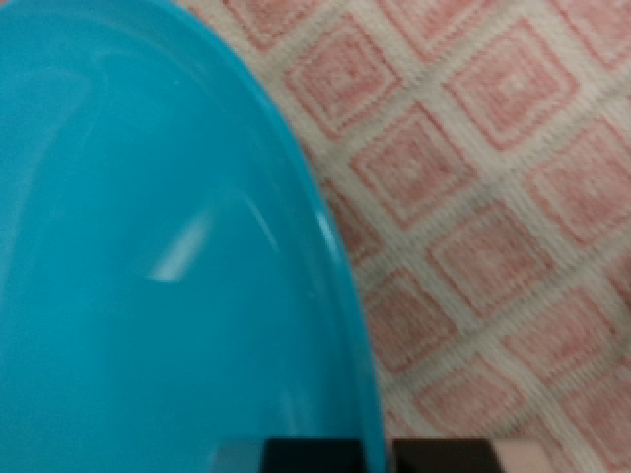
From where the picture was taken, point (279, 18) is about 115 mm away.
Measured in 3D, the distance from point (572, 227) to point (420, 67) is 40 mm.
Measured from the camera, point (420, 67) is 111 mm away.
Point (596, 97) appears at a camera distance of 104 mm.
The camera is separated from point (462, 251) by 115 mm.
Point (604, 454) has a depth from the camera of 116 mm.
